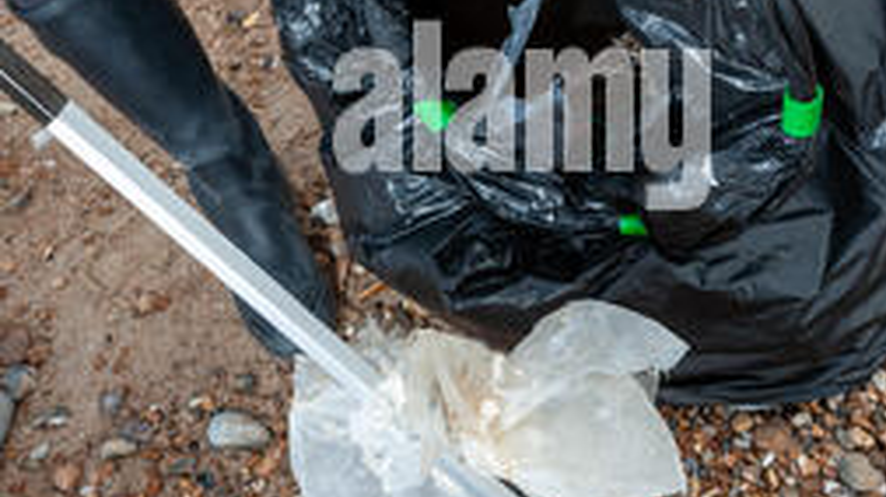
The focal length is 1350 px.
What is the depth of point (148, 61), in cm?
119.1
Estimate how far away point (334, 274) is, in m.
1.42
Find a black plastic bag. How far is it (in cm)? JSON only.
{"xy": [786, 99], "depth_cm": 105.7}
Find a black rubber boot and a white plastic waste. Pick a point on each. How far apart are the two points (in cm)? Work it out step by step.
Black rubber boot: pixel (183, 117), depth ~ 125.7 cm
White plastic waste: pixel (495, 432), depth ~ 120.4 cm
Difference across the image ~ 40.6 cm
Depth difference = 125.7 - 120.4 = 5.3 cm
Distance = sqrt(difference across the image**2 + depth difference**2) = sqrt(40.6**2 + 5.3**2) = 40.9 cm
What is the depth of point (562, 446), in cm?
118.1
